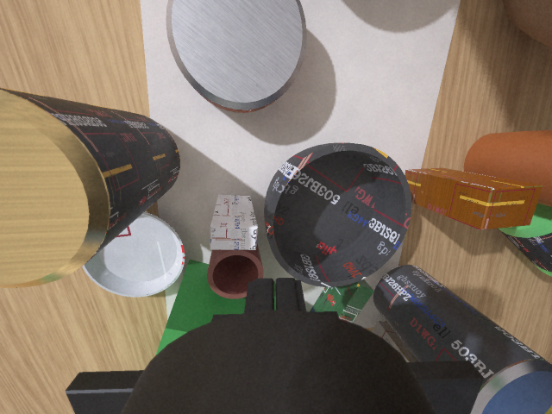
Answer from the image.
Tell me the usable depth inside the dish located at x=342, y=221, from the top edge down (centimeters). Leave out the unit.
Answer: 3.9
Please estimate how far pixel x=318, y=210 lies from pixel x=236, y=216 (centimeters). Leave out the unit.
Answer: 9.1
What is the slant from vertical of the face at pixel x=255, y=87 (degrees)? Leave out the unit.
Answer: 90
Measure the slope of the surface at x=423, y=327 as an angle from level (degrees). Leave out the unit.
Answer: 90
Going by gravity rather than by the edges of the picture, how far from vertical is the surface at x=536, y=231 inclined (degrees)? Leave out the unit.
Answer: 46
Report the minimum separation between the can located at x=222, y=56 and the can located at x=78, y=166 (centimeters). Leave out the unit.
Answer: 3.6
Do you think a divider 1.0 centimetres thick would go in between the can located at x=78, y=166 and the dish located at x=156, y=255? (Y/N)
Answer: N
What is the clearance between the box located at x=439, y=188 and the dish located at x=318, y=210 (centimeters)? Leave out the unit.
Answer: 2.3
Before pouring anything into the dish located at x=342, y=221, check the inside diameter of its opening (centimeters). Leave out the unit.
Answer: 10.5
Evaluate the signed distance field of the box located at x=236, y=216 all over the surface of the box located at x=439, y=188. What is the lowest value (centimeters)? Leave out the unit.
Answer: 14.7
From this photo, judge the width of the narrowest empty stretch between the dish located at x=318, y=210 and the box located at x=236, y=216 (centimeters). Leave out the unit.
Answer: 1.0
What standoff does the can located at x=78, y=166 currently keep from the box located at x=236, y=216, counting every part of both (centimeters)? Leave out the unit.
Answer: 3.5
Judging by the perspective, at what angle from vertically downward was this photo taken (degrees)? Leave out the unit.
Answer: 20
